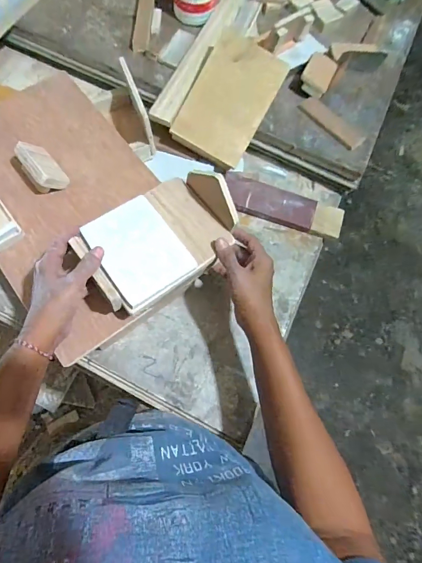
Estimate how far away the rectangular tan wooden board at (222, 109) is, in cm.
55.1
